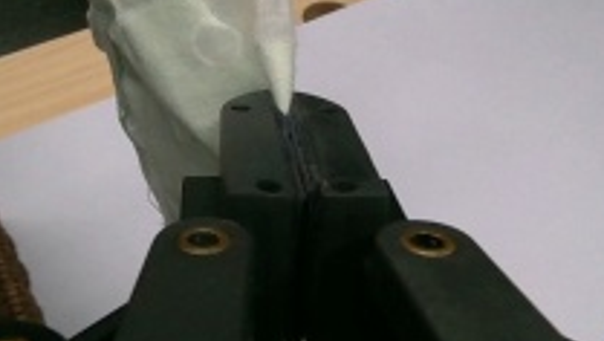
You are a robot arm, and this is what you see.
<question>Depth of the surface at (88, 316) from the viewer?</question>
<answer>approximately 33.0 cm</answer>
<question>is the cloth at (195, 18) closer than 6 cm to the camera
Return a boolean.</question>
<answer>false</answer>
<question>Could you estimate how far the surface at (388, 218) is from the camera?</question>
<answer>approximately 8.8 cm</answer>
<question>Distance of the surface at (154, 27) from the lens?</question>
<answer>approximately 12.5 cm</answer>
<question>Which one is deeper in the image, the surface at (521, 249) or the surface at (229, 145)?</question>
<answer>the surface at (521, 249)</answer>
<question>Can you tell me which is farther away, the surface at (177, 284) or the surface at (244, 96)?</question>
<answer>the surface at (244, 96)</answer>
